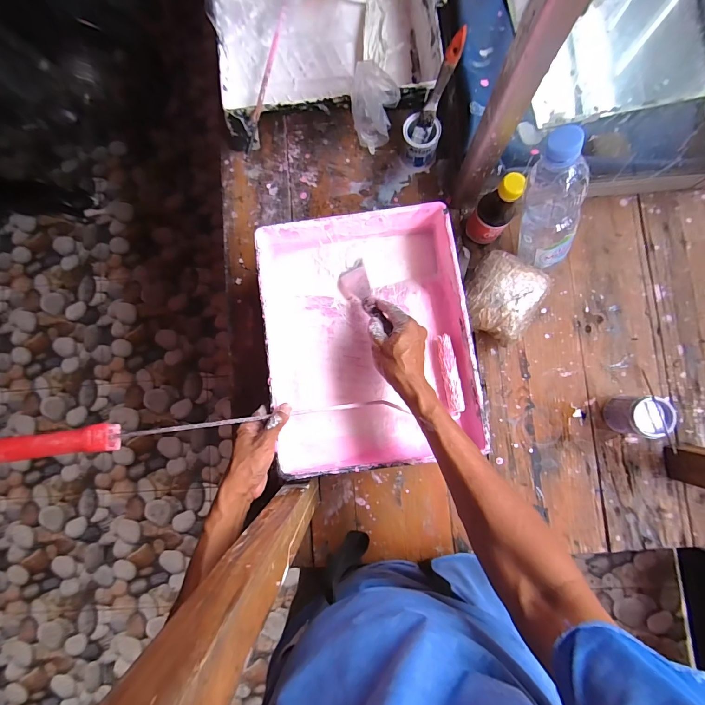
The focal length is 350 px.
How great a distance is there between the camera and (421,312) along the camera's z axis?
521 mm

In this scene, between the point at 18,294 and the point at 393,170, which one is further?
the point at 18,294

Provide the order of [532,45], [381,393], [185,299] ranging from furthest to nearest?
[185,299]
[381,393]
[532,45]

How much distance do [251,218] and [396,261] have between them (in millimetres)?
258

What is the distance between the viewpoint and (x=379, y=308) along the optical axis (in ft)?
1.58

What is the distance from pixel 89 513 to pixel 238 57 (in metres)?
1.53

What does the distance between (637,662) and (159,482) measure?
1433mm

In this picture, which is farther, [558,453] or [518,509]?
[558,453]

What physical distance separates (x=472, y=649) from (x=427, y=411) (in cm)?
20.6

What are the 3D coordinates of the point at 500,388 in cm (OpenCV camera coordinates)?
(23.1, 5.5, 54.7)

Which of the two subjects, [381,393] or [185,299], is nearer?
[381,393]

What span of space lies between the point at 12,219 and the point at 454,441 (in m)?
1.95

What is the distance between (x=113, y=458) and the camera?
129.4 centimetres

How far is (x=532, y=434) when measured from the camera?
538 millimetres

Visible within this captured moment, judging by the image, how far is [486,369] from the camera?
55.0 cm

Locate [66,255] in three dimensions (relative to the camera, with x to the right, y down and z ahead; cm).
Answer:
(-114.6, -38.8, 140.9)

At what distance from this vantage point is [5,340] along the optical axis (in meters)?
1.40

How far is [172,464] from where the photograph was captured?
1.30 metres

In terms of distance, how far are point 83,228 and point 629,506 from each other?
1887 mm

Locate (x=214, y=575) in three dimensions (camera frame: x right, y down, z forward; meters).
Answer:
(-0.099, 0.159, 0.252)

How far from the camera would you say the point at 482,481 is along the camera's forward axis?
34.1cm

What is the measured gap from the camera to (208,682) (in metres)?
0.17

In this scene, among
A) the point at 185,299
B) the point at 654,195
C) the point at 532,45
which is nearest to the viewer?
the point at 532,45
